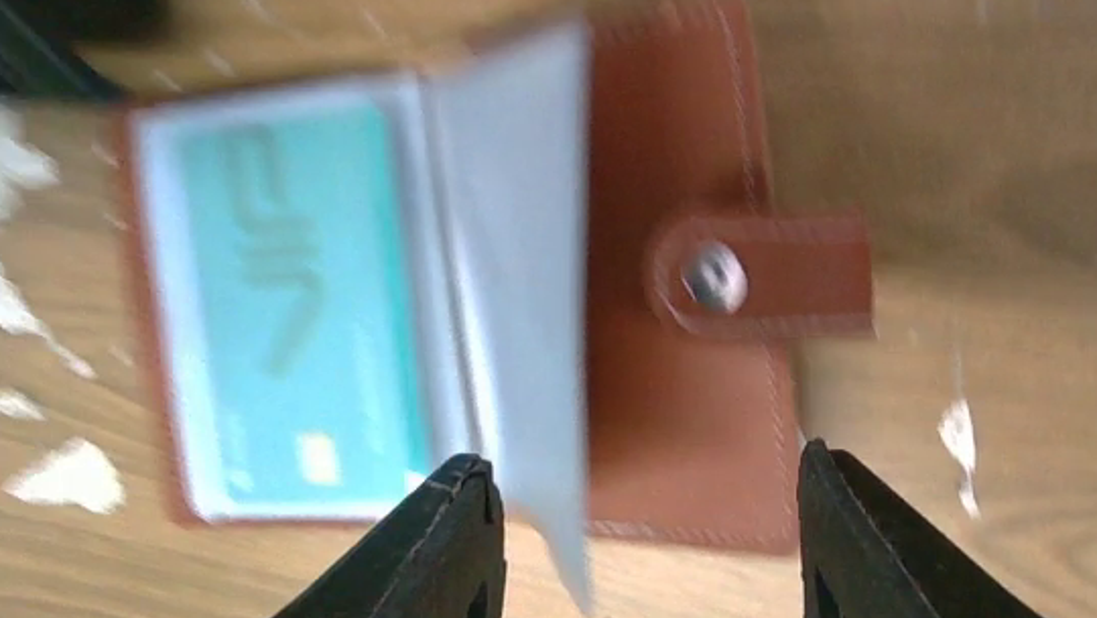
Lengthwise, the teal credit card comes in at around 9 cm.
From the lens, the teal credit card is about 17 cm away.
